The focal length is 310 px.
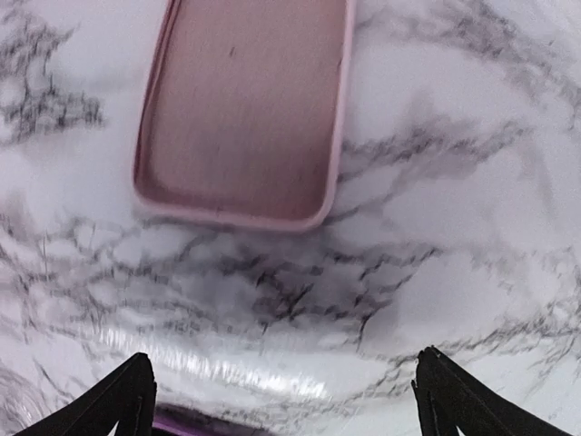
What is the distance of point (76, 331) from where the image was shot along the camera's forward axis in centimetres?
11.9

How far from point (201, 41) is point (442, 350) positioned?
173 millimetres

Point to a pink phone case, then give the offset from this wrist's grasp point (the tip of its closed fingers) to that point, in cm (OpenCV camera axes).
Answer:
(241, 109), offset (-1.7, -9.2, 2.1)

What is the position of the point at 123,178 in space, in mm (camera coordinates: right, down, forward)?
(-65, -15, 115)

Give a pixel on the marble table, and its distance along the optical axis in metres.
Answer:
[454, 182], 0.119 metres

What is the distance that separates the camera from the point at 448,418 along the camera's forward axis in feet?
0.246

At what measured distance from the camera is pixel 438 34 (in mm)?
115

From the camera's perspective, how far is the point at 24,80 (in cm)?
11.0

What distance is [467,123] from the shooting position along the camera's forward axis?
0.386ft

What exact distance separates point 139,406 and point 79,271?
0.223 ft

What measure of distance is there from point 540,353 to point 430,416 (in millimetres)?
114

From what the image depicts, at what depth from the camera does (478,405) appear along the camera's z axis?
0.057m

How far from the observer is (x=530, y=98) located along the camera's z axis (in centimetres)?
11.8

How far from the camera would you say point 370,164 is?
0.118 meters

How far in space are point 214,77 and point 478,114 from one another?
116mm

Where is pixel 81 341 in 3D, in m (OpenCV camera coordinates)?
(-0.096, 0.060, 0.120)
